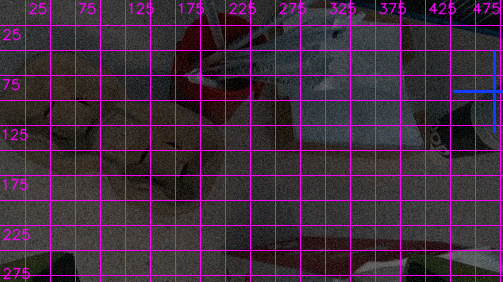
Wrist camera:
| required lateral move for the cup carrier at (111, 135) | Left |
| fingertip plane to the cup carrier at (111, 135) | 24.2 cm |
